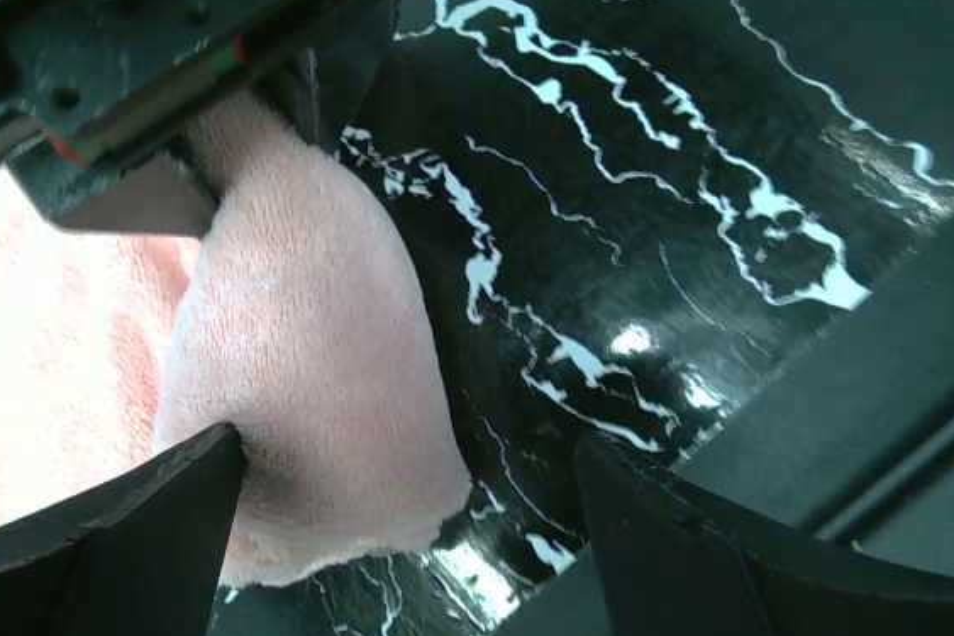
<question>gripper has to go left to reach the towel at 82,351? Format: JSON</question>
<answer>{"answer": true}</answer>
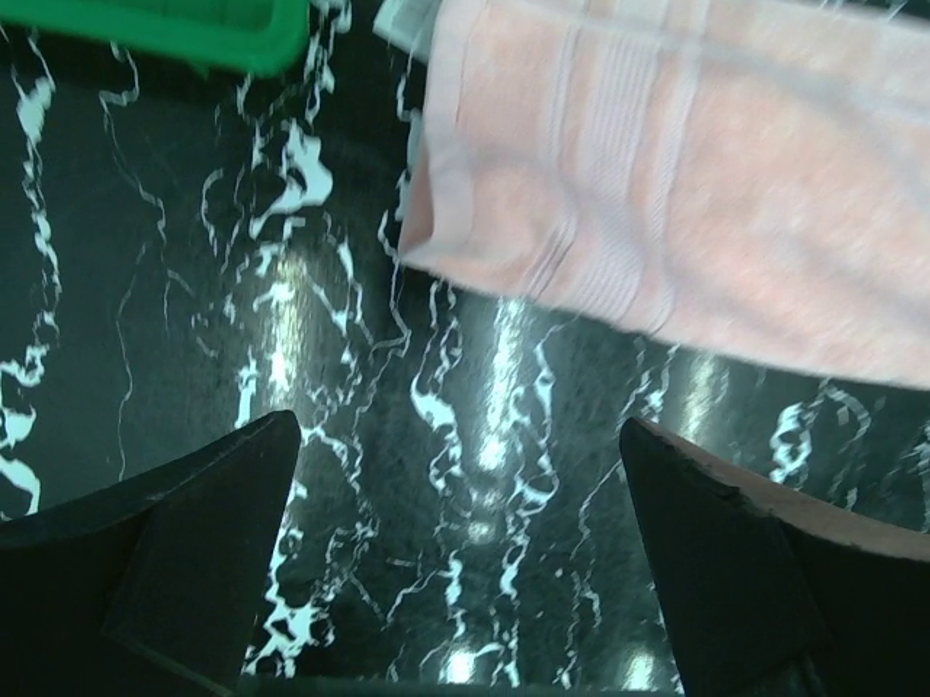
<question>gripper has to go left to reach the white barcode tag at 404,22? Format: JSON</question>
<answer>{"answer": true}</answer>
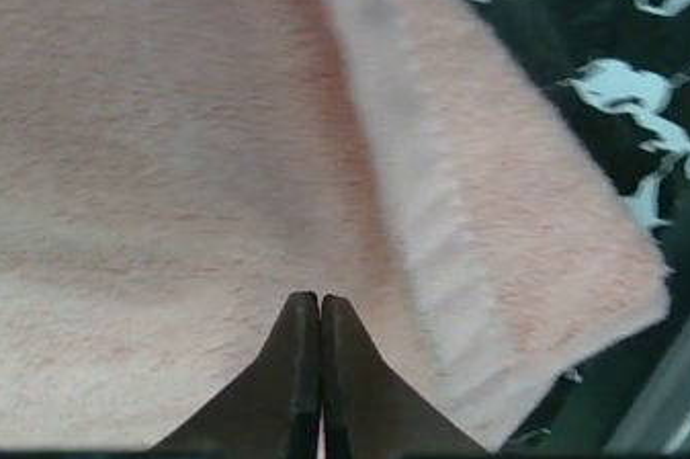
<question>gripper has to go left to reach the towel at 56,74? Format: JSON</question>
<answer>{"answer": true}</answer>
